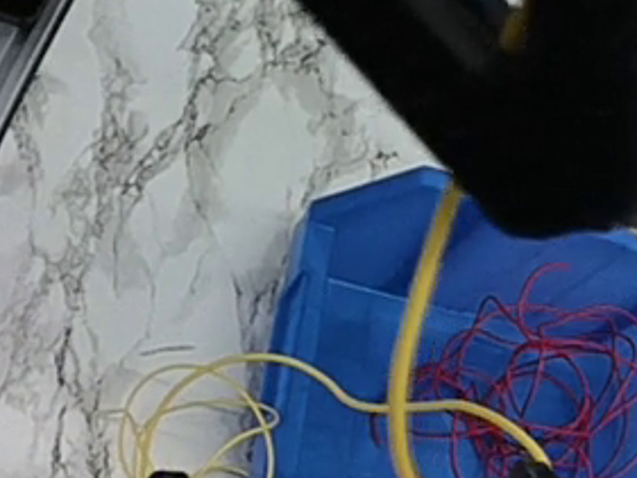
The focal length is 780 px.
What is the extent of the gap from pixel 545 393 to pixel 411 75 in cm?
41.4

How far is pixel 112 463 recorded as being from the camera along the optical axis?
0.36 m

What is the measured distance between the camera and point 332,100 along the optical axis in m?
0.50

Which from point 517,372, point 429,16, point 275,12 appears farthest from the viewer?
point 275,12

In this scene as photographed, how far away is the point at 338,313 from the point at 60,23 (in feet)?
0.81

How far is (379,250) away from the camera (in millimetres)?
400

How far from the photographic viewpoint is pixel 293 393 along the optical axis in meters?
0.34

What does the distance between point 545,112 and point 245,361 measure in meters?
0.36

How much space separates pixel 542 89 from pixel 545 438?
409 millimetres

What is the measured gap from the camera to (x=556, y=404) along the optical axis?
44.5 centimetres

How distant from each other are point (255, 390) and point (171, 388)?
43 mm

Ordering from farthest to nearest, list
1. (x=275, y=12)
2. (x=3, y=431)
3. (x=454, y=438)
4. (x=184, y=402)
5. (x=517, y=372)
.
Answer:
(x=275, y=12) → (x=517, y=372) → (x=454, y=438) → (x=184, y=402) → (x=3, y=431)

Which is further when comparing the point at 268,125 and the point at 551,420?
the point at 268,125

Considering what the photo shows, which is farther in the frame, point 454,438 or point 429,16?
point 454,438

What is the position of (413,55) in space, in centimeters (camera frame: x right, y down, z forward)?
(0.8, -1.5, 6.4)

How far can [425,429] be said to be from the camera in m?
0.41

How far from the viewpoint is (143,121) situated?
44.4cm

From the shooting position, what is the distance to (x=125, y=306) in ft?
1.30

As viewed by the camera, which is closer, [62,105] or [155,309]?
[155,309]

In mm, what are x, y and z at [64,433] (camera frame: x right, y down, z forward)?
(-121, 96, 358)

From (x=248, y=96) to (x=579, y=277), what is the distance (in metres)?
0.23

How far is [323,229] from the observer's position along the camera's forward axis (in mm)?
382

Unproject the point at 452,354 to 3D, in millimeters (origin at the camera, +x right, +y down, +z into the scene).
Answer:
(75, 66, 436)
